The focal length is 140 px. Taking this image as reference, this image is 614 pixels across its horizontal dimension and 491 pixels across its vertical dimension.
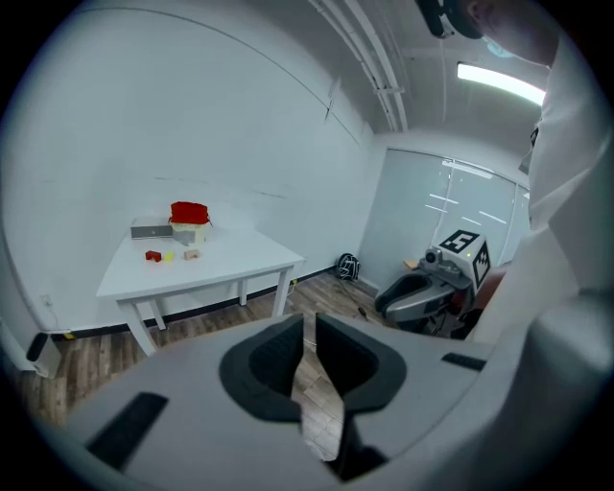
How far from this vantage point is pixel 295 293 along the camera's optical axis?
5.666ft

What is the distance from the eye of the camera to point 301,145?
1174mm

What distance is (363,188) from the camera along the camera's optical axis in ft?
7.691

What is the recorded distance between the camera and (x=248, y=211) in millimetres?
1084

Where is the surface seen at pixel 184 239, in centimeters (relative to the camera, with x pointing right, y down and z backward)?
(-59.9, -3.1, -56.5)

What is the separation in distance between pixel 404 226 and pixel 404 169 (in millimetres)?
918

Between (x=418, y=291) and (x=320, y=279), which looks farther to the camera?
(x=320, y=279)

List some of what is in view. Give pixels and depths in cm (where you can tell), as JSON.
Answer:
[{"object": "flat grey box", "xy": [150, 228]}, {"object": "container", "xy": [189, 220], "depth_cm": 55.1}]

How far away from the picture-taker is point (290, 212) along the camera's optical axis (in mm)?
1407

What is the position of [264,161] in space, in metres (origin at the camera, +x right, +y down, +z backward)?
(-0.351, -0.656, -1.001)

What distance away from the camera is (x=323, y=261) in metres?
2.295

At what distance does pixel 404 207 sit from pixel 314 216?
57.61 inches

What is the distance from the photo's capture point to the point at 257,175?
3.328 ft

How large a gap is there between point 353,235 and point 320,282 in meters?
1.061

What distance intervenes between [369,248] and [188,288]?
250.8 centimetres

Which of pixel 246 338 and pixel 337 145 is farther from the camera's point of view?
pixel 337 145

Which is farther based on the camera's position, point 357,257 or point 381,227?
point 357,257

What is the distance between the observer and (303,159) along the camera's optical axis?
49.64 inches
